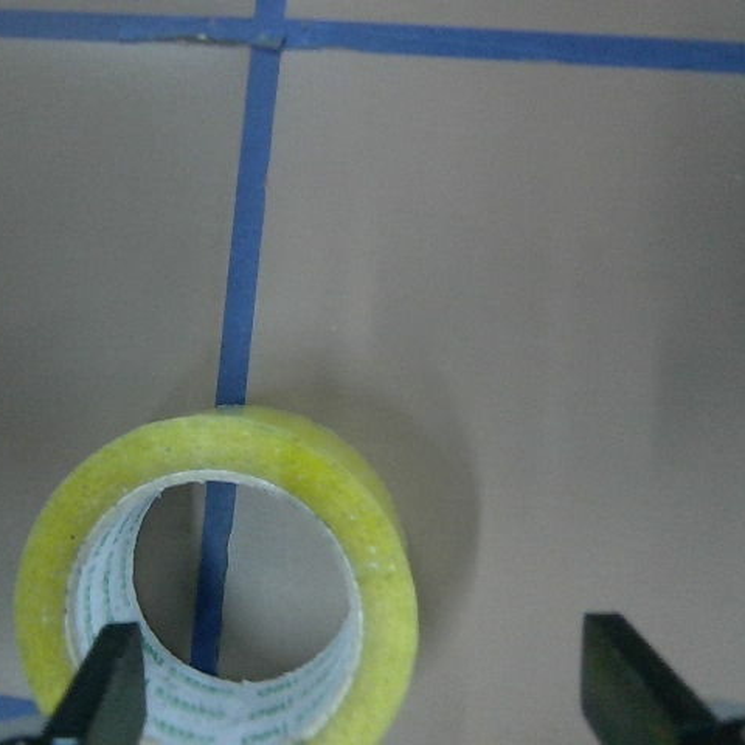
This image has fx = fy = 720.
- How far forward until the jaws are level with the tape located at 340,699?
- 2.7 centimetres
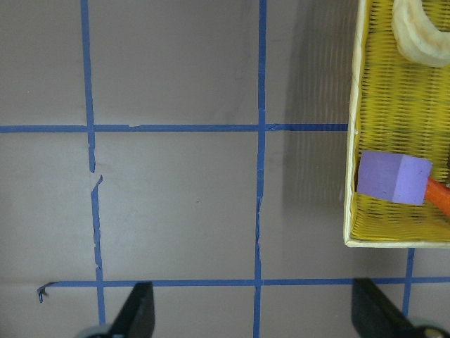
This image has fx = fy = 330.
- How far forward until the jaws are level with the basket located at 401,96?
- 31.2 centimetres
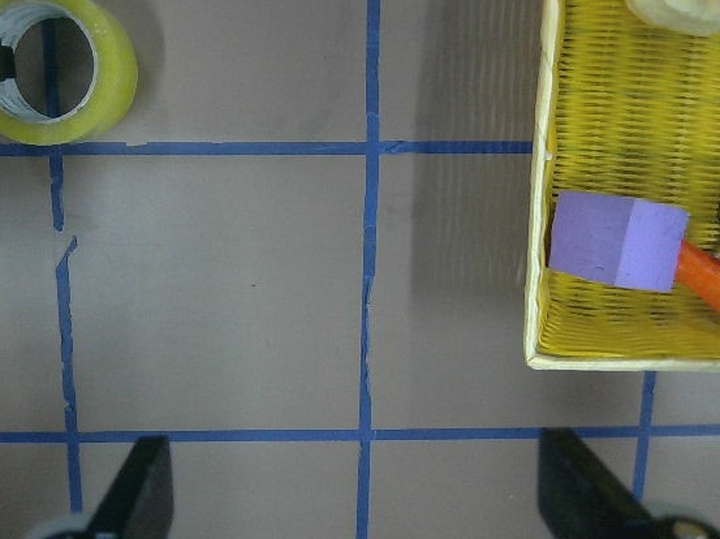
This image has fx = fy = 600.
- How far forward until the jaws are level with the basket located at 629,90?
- 31.0 centimetres
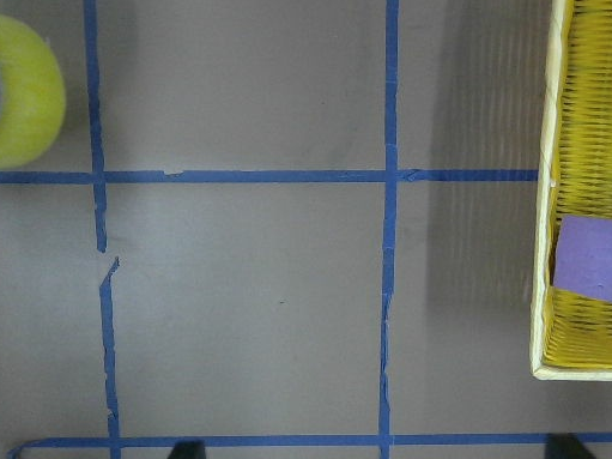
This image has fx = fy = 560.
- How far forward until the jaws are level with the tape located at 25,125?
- 22.6 centimetres
